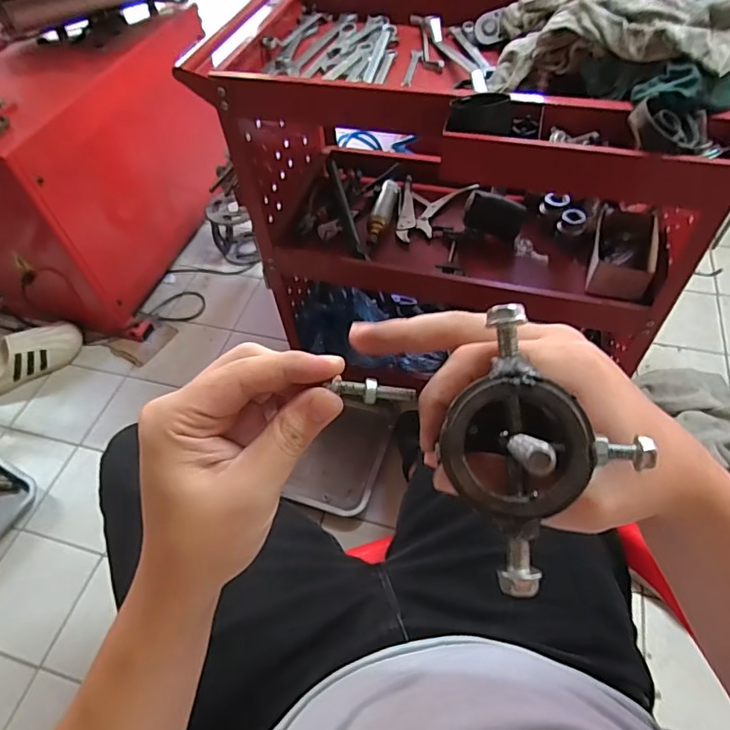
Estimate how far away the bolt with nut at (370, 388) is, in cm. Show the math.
Edges: (333, 380), (415, 401)
True span parallel to the image plane ≈ 3.6 cm
Span in pixels = √((415 - 333)² + (401 - 380)²) = 85 px
Focal length ≈ 510 px
Distance = focal length × true span / span in pixels = 510 × 3.6 / 85 = 21.6 cm
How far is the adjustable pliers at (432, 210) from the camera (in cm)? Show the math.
Edges: (402, 188), (478, 188)
True span parallel to the image plane ≈ 14.7 cm
Span in pixels = 478 - 402 = 76 px
Distance = focal length × true span / span in pixels = 510 × 14.7 / 76 = 98.6 cm
